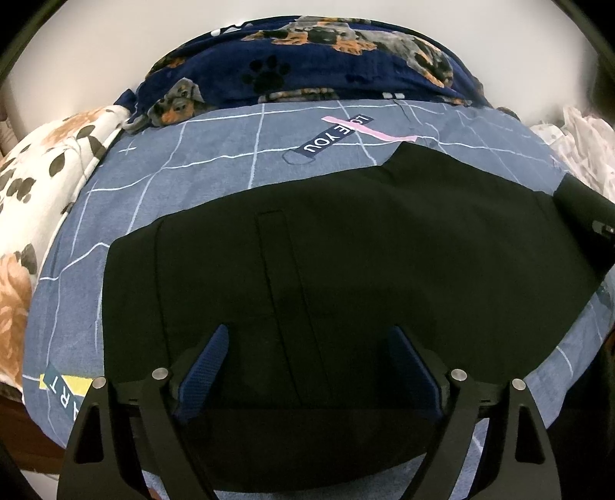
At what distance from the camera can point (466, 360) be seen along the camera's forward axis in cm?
10.9

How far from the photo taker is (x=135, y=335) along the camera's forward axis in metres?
0.101

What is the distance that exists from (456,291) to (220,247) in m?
0.149

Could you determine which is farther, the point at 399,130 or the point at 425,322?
the point at 399,130

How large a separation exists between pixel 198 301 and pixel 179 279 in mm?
18

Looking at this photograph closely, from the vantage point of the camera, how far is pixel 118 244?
125 mm

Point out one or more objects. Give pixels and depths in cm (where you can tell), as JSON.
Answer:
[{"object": "blue-grey checked bedsheet", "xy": [192, 154], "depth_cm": 24.8}, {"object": "floral pillow", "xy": [46, 173]}, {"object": "black pants", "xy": [327, 239], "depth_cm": 14.0}, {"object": "dark-blue dog-print blanket", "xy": [308, 65], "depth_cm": 28.5}]

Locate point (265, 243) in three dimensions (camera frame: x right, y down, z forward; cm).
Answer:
(-2.5, -1.0, 13.5)

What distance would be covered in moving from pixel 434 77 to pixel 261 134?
14.77 inches

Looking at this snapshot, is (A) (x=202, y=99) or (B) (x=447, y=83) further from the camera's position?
(B) (x=447, y=83)

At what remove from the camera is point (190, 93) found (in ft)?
0.929

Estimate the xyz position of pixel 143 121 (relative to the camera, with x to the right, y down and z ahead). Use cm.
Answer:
(-31.7, -26.7, 31.2)

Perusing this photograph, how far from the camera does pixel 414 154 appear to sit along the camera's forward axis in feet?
0.663

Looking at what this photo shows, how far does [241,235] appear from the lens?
13.5 cm

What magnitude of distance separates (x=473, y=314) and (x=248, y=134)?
1.006 feet

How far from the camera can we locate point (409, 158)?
0.200 m

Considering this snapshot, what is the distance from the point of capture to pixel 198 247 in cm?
12.9

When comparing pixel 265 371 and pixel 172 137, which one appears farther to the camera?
pixel 172 137
